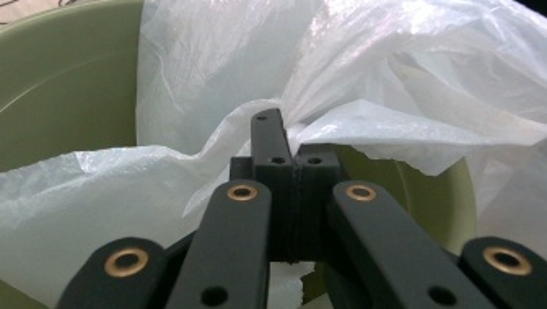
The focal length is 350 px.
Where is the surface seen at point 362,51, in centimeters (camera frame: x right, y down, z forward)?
(2.9, -3.4, 11.5)

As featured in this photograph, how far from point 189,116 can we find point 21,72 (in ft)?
0.276

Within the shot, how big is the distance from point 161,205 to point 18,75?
0.105 meters

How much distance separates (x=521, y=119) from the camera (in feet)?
0.388

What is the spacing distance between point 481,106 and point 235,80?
0.328ft

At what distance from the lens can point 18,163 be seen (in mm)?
173

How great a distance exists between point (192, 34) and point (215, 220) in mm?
137

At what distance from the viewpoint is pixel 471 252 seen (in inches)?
2.45

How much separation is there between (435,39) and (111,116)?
0.625 feet

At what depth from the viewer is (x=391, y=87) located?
0.121 m

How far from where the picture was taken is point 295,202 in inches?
3.42

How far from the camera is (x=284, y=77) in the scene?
0.508ft

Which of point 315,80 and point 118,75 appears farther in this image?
point 118,75

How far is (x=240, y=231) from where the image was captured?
0.064m

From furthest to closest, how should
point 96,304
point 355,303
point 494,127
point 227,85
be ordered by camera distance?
point 227,85
point 494,127
point 355,303
point 96,304

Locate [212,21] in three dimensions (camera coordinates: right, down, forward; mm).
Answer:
(-30, -66, 172)

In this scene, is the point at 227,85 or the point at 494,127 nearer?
the point at 494,127

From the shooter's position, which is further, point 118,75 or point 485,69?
point 118,75

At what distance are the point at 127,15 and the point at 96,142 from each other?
3.19 inches

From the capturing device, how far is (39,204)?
119 millimetres

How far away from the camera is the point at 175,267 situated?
0.211ft

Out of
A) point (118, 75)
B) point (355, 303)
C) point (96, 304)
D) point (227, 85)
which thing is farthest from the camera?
point (118, 75)

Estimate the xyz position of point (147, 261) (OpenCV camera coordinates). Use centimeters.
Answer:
(-2.2, 1.8, 6.0)
